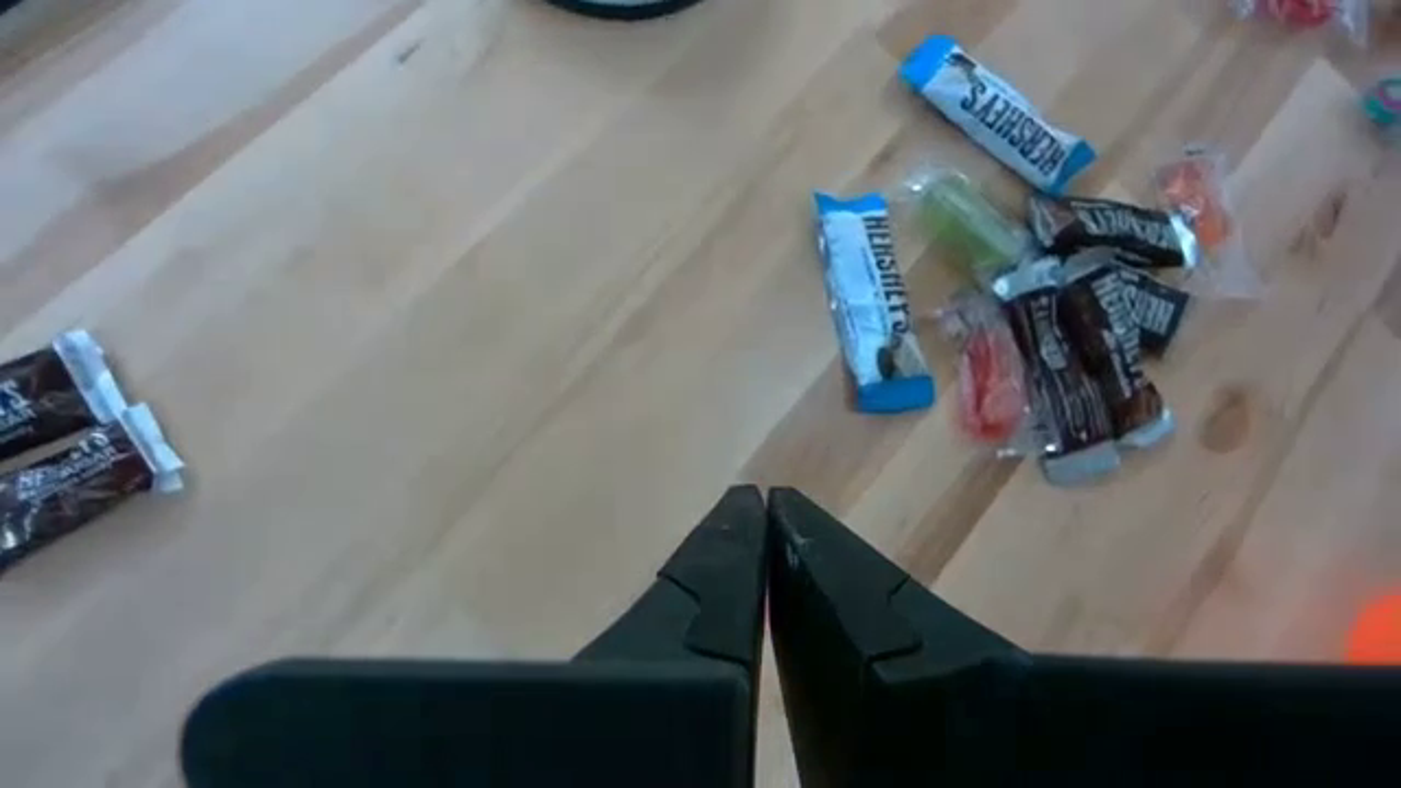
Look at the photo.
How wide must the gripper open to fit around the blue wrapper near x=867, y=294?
About 0.031 metres.
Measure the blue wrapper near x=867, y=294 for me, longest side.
About 0.090 metres.
